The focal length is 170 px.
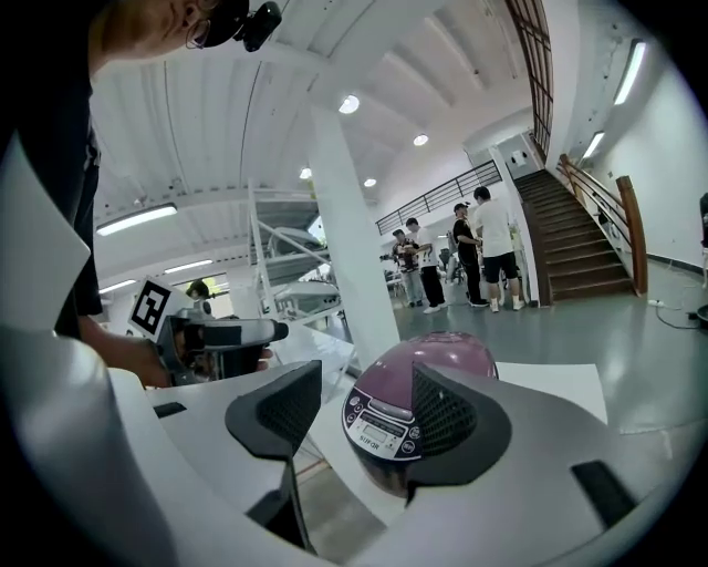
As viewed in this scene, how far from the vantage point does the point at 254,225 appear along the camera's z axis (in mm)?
893

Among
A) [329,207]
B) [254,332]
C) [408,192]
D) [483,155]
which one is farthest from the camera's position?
[408,192]

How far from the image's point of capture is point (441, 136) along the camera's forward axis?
4.94m

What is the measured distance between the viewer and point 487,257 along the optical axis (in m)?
1.91

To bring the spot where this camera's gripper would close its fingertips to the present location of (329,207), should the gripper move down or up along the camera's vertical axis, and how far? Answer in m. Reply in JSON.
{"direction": "up", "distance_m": 0.540}

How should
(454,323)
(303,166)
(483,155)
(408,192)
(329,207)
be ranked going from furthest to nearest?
(408,192) → (483,155) → (454,323) → (303,166) → (329,207)

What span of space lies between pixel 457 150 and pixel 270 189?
7.12m

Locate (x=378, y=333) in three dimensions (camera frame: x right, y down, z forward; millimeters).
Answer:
(104, 343, 1067)

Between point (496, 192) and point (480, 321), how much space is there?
488.6 centimetres

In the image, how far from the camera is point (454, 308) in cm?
274.7

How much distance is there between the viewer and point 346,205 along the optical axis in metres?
1.03

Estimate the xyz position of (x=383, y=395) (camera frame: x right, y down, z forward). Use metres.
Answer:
(0.035, 0.195, 0.252)

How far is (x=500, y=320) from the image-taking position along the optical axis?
170.7 centimetres

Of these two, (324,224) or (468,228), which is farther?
(468,228)

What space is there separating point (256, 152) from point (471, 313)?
11.761 feet

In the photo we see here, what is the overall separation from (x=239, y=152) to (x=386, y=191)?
7.29 metres

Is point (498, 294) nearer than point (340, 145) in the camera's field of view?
No

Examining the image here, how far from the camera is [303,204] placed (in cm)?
122.0

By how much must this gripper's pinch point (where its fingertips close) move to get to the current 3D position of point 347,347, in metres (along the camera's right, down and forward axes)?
(-0.129, 0.538, 1.339)

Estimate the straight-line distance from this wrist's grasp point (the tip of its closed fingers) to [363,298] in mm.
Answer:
926

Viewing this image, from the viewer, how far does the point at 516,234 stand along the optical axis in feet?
5.91

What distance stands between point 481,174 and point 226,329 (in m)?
7.33

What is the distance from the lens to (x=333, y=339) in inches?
66.97

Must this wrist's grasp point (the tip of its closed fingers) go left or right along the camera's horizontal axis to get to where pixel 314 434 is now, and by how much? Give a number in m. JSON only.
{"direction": "left", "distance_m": 0.152}

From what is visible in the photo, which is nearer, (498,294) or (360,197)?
(360,197)

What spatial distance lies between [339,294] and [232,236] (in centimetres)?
365.6

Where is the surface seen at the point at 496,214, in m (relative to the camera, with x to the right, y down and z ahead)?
(1.705, -0.866, 1.721)
